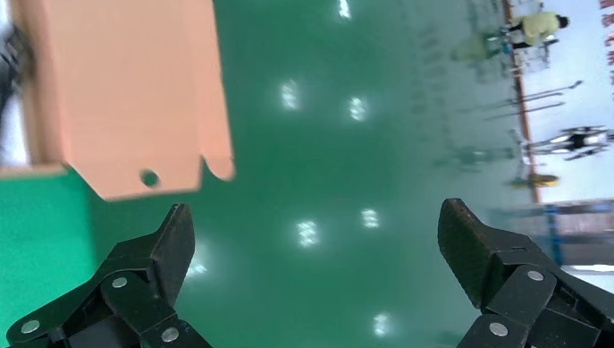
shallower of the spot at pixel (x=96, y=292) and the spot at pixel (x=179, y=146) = spot at pixel (x=96, y=292)
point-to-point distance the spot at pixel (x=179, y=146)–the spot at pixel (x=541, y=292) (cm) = 45.2
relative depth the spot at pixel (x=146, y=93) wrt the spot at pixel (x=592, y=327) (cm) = 36.6
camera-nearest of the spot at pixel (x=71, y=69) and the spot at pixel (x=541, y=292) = spot at pixel (x=541, y=292)
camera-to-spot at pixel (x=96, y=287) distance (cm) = 9.6
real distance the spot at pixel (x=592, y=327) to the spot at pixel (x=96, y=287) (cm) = 12.1
